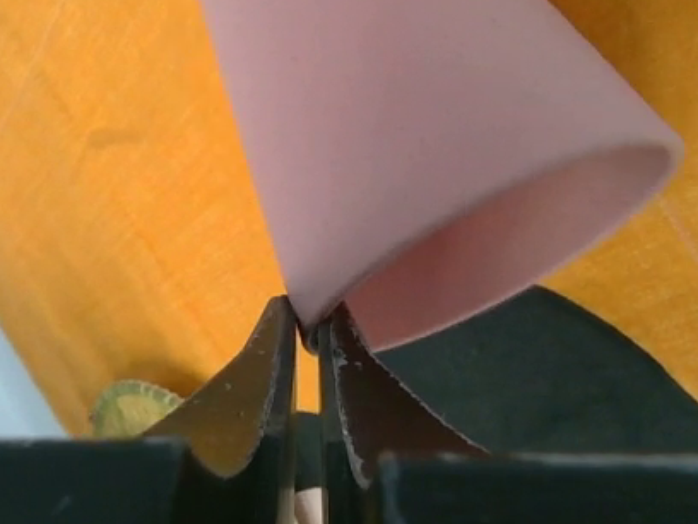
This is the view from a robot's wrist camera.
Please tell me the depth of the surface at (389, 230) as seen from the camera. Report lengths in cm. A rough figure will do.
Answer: 12
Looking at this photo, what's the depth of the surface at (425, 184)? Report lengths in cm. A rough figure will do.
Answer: 12
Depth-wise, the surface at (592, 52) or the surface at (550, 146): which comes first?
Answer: surface at (550, 146)
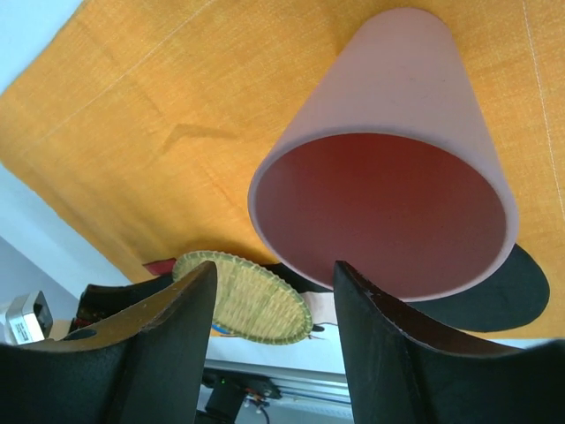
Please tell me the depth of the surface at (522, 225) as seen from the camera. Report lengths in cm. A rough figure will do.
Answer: 24
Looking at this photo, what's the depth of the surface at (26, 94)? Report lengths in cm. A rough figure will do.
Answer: 32
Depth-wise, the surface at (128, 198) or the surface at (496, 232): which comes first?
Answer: surface at (496, 232)
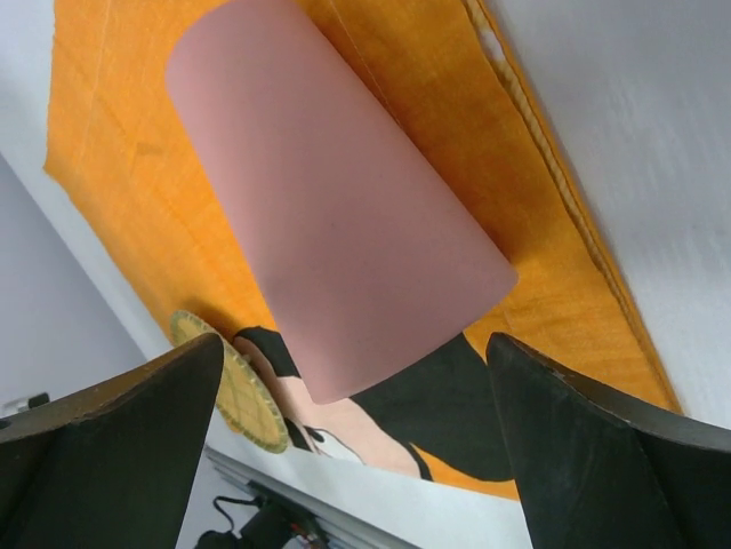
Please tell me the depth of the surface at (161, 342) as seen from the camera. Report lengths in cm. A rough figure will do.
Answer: 64
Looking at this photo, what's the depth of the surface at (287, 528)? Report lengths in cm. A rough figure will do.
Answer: 63
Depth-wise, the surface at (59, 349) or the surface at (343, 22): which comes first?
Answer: surface at (343, 22)
